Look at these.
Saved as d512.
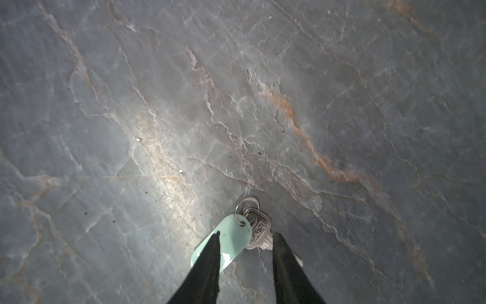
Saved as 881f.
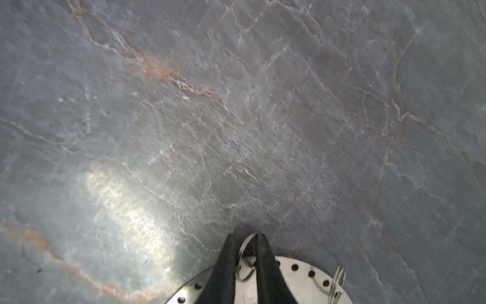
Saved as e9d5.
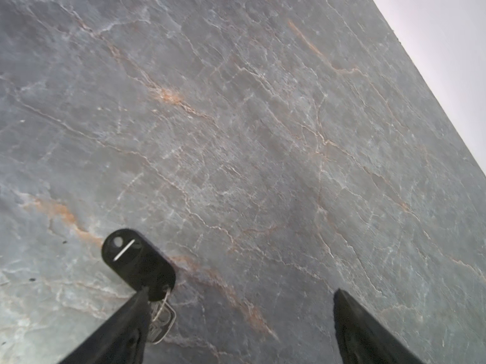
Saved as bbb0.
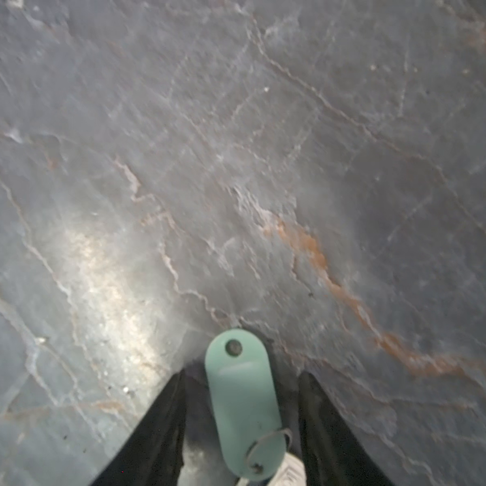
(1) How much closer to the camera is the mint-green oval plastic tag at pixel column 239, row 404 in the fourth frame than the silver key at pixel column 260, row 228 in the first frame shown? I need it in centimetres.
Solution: 2.2 cm.
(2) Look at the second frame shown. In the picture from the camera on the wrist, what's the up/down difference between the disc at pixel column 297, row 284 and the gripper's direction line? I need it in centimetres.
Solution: 2.6 cm down.
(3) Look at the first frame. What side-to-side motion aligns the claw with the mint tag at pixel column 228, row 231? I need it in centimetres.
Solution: 1.0 cm to the left.
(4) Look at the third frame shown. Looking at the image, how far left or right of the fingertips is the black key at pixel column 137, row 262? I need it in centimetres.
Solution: 6.1 cm to the left.
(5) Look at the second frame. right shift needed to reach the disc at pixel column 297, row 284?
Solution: Yes.
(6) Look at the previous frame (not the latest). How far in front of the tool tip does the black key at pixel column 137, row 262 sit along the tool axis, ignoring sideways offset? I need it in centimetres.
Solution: 3.3 cm.
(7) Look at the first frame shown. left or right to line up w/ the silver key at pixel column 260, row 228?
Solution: Right.
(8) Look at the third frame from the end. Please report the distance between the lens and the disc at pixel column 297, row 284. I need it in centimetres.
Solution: 10.0 cm.
